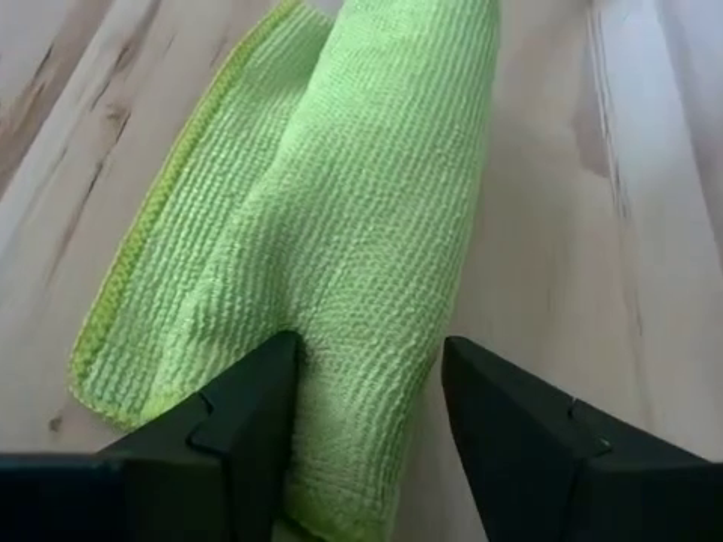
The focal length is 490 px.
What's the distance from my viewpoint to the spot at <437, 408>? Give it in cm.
11.3 cm
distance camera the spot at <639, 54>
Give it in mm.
186 mm
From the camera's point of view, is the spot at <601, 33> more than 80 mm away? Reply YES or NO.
YES
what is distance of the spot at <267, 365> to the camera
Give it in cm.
8.5 cm
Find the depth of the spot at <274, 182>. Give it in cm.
10.9 cm
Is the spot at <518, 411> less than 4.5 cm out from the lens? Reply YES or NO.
NO
